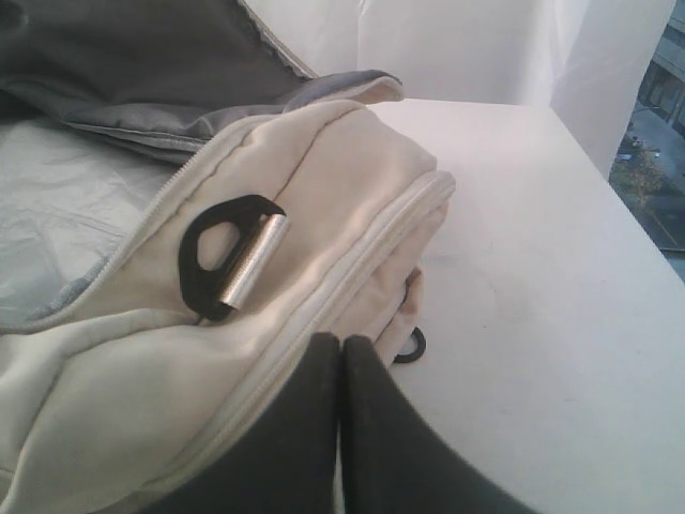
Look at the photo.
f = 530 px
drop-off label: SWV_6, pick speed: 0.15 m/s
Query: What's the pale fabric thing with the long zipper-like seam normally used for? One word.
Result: Carrying
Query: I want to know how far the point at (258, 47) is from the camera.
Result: 19.1 in
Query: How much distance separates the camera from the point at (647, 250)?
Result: 17.3 in
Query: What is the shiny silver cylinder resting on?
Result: The silver cylinder is on the cream fabric, next to a black ring-shaped piece.
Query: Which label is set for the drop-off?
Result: The drop-off label is SWV_6.
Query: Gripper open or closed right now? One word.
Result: Closed
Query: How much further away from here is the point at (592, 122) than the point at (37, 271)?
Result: 20.0 in
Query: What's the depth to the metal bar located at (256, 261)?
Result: 7.4 in
